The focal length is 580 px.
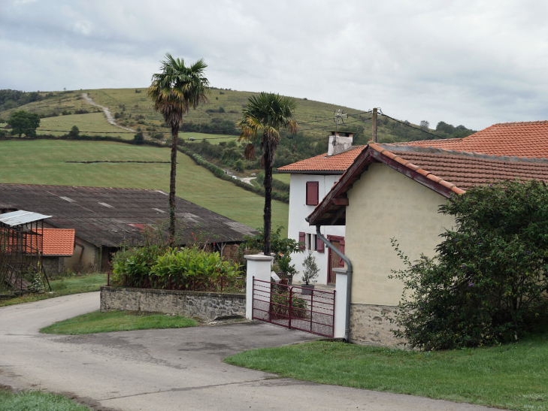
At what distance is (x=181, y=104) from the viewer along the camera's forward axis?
2625 centimetres

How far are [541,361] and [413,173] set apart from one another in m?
4.24

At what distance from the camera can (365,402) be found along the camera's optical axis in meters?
7.32

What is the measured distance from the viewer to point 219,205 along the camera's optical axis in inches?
2524

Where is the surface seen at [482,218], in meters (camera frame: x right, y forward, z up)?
(3.32, 9.24, -0.20)

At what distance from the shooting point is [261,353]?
11.6 meters

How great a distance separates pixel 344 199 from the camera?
12.9m

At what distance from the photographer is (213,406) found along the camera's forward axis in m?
7.52

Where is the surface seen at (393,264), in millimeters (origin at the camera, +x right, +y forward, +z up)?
(2442, 11892, -1198)

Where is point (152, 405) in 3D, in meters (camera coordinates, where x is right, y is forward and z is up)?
(-1.59, 7.63, -2.62)

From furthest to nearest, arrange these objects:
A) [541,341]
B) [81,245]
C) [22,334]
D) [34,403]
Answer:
1. [81,245]
2. [22,334]
3. [541,341]
4. [34,403]

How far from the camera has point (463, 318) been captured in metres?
9.73

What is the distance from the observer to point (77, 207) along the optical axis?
136 ft

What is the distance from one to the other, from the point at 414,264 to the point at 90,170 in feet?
230

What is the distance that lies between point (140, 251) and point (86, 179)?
177 feet

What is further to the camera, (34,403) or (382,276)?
(382,276)

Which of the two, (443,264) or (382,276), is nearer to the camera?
(443,264)

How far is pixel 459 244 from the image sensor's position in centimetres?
929

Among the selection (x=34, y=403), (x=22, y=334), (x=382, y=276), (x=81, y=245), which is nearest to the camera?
(x=34, y=403)

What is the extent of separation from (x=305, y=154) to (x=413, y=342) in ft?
226

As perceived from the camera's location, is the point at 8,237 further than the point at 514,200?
Yes

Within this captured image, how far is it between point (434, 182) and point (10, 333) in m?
14.3

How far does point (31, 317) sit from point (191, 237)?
15.5m
